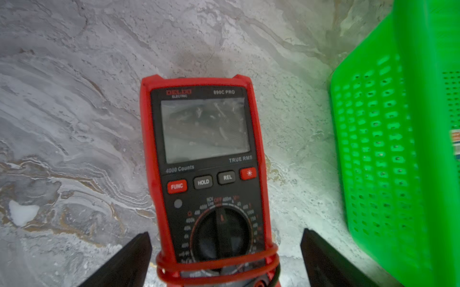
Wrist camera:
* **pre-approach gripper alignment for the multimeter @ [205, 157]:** Left 0.013 meters, up 0.036 meters.
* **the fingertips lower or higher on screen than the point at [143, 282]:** Higher.
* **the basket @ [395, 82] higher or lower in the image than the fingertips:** Higher.
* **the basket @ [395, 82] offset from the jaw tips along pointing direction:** 0.046 meters.
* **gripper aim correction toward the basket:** Right 0.107 meters, up 0.076 meters.
